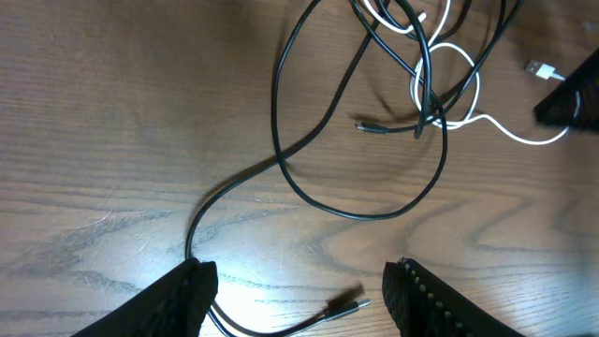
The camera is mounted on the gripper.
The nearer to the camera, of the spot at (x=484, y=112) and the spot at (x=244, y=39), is the spot at (x=244, y=39).
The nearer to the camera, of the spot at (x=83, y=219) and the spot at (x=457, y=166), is the spot at (x=83, y=219).
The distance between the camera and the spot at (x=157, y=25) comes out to 23.9 cm.
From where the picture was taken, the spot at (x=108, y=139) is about 23.1 cm away.
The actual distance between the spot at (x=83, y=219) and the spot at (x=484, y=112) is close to 40.5 cm.
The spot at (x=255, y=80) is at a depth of 26.4 cm.
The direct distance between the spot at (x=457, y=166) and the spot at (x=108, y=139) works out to 33.7 cm.
